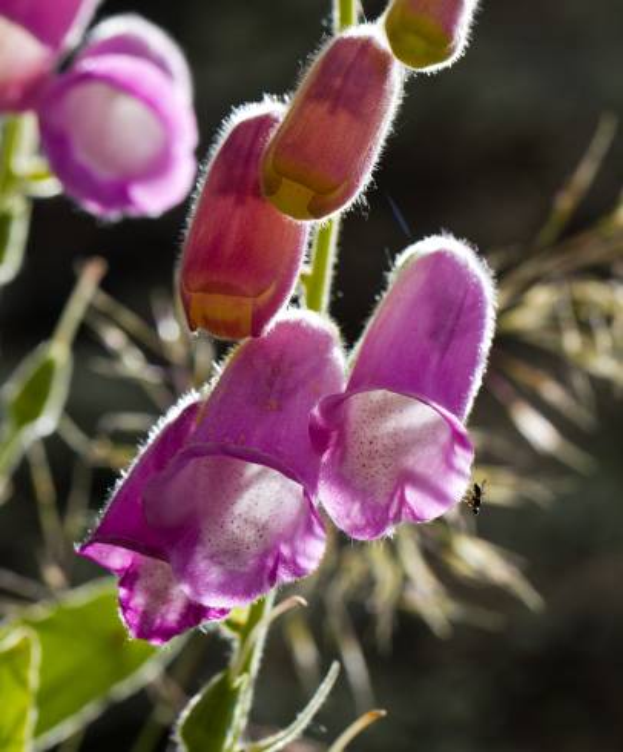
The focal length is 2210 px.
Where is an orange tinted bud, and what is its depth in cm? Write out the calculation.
Position in the image: (238, 238)
Edges: (232, 336), (250, 106)
Apparent size = sqrt((250 - 232)^2 + (336 - 106)^2) = 231 px
True size: about 3.3 cm
Distance from the camera = focal length * true size / apparent size = 2210 * 3.3 / 231 = 31.6 cm
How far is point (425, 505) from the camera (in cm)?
31.1
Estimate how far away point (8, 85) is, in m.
0.423
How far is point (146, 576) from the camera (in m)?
0.325
